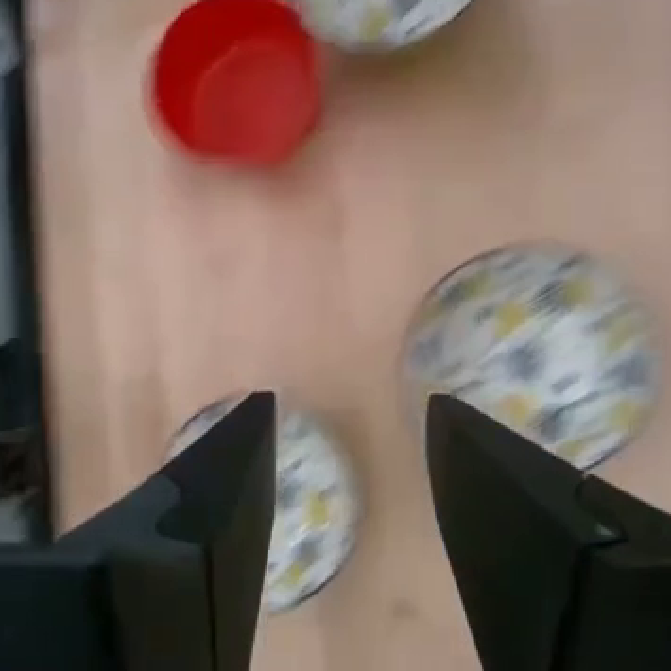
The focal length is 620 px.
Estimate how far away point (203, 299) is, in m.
0.442
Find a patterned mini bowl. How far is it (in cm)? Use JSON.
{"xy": [528, 343], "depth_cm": 36.4}
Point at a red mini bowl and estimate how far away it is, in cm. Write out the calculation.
Location: (233, 78)
Endpoints: (154, 77), (316, 77)
Size in pixels = 316 - 154 = 162 px
Physical size: about 11.5 cm
Distance from the camera = focal length * physical size / size in pixels = 620 * 11.5 / 162 = 44.0 cm
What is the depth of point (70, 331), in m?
0.475
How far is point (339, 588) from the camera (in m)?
0.397
